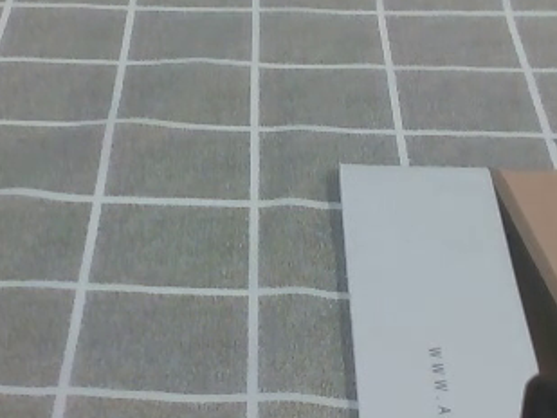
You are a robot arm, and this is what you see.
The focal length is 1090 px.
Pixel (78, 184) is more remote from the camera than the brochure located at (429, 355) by 6.0 centimeters.
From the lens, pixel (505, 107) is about 35.8 centimeters away.
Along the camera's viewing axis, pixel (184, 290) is 29.7 centimeters out.
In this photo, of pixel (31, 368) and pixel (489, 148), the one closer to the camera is pixel (31, 368).
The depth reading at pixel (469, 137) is 34.6 centimeters.
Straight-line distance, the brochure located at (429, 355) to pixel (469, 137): 9.6 centimeters.
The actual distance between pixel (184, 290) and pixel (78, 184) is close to 5.9 centimeters.
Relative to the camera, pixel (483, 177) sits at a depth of 32.6 centimeters.
